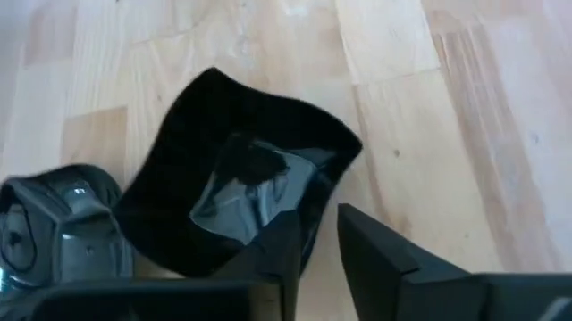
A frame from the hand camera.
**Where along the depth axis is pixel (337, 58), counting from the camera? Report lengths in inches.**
6.1 inches

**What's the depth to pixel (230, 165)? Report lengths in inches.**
5.6 inches

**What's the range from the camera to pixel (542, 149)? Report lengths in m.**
0.124 meters

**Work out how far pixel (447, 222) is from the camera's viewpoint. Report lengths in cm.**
12.5 centimeters

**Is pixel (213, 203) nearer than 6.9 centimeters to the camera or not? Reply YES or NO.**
NO

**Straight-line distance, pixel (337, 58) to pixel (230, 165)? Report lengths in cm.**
8.1 centimeters

